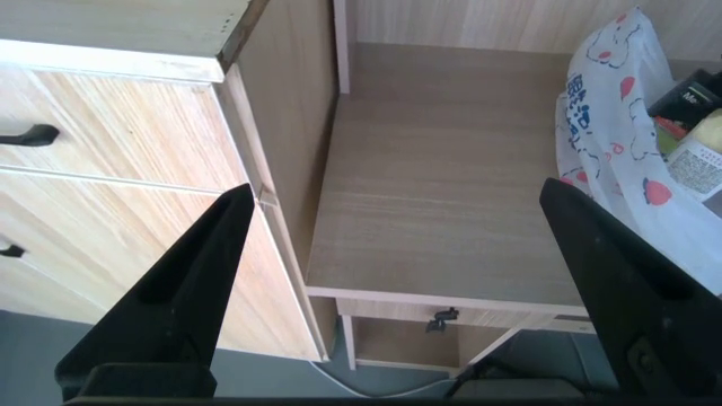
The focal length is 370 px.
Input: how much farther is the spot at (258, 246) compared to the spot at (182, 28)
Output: 20.0 cm
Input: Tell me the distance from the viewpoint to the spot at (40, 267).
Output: 67.4 cm
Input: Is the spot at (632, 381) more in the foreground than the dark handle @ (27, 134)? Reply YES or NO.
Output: YES
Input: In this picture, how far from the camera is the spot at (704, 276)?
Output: 37.8 cm
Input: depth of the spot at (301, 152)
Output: 44.6 cm
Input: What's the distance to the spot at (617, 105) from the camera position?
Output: 42.5 cm
